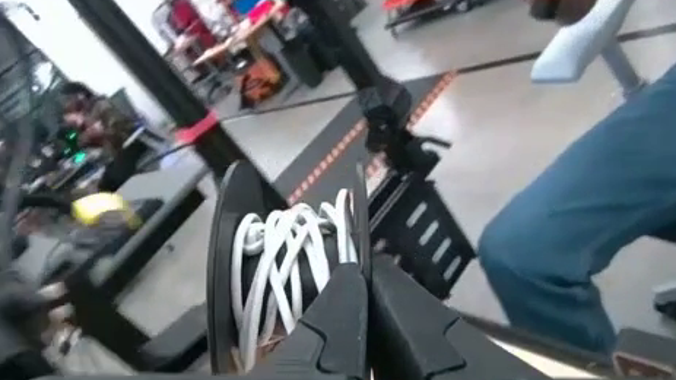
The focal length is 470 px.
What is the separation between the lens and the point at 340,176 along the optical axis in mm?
2754

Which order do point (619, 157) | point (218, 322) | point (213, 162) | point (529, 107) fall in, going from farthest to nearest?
point (529, 107) > point (619, 157) > point (213, 162) > point (218, 322)

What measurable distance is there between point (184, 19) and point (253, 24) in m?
1.029

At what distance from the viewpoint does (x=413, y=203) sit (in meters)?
0.775

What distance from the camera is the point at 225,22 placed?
16.628 ft

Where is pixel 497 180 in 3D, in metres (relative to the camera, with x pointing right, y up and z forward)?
(0.640, 0.037, 1.924)

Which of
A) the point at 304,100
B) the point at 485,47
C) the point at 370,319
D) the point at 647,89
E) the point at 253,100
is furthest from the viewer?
the point at 253,100

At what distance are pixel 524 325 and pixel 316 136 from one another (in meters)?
2.854

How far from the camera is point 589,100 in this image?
6.486 ft

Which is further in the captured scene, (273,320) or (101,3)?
(101,3)

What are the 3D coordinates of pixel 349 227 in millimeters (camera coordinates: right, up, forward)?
(3, -10, 124)

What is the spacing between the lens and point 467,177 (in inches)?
81.08

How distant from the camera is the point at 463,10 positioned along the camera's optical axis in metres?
3.754

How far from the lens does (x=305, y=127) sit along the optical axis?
3.732 metres

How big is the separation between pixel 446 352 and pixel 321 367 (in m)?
0.017

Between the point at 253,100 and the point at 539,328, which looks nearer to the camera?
the point at 539,328

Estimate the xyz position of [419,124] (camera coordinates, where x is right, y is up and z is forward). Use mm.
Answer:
(467, 371, 2739)

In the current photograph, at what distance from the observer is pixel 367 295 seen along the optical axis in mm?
83

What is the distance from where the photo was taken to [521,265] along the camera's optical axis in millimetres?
657

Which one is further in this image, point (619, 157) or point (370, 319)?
point (619, 157)

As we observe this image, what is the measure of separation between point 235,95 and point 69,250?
4.840 metres

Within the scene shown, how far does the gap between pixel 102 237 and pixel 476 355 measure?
109.4 cm

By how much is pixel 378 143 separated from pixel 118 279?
58.7 cm
